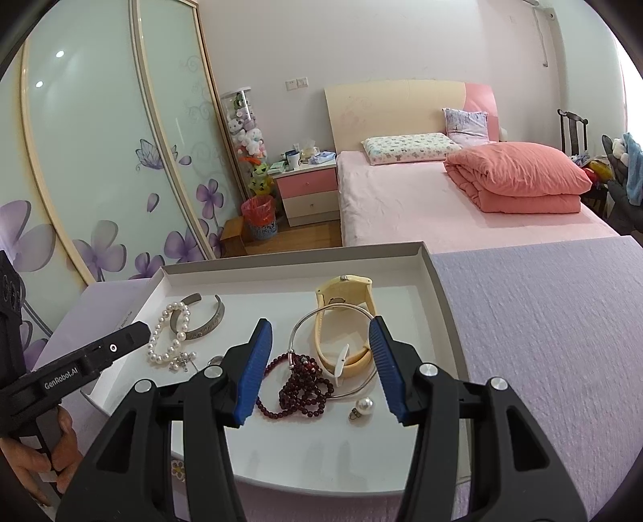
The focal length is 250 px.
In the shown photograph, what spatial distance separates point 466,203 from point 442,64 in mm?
1487

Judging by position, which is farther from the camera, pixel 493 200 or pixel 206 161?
pixel 206 161

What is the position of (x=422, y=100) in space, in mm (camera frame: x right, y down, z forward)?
(810, -1278, 1550)

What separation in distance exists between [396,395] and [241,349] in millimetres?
60

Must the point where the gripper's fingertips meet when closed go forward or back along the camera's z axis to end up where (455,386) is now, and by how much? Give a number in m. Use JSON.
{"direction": "back", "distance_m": 0.065}

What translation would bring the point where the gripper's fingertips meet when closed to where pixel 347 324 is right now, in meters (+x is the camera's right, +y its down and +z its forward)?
(0.021, 0.016, 0.073)

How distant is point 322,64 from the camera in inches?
58.96

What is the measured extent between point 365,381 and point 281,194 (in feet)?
5.92

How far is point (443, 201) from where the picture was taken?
0.99m

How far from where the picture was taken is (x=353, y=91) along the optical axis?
1.58 metres

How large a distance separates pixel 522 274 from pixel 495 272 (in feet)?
0.12

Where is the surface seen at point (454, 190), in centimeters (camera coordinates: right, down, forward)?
(66.3, -35.2, 107.0)

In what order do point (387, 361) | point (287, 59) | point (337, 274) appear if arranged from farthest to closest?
point (287, 59)
point (337, 274)
point (387, 361)

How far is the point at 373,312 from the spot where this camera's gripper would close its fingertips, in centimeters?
6.9

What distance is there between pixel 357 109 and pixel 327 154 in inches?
17.41

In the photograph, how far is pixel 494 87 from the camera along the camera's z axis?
1387mm

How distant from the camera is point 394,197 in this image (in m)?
1.09

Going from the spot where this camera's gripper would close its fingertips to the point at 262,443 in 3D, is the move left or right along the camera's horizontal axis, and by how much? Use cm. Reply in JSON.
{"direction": "left", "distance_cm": 4.1}

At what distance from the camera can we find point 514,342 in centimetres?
15.0

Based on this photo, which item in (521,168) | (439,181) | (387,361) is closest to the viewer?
(387,361)

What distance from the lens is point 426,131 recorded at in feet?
5.53

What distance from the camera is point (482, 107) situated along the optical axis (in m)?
1.47

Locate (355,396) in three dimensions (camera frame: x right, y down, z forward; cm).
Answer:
(2.4, 9.4, 15.3)

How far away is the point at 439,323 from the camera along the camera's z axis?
0.566ft

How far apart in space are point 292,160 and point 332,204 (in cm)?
46.2

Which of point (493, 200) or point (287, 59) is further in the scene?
point (287, 59)
